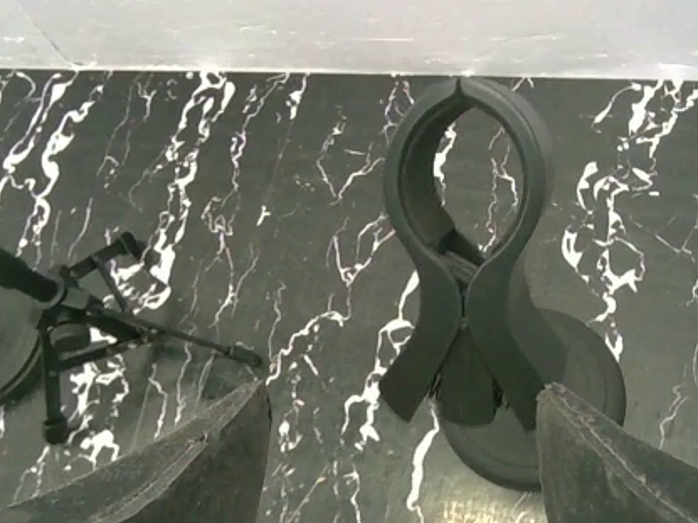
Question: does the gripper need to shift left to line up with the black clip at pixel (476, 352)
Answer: no

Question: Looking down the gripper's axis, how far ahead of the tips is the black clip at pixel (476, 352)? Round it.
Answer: Roughly 0.03 meters ahead of the tips.

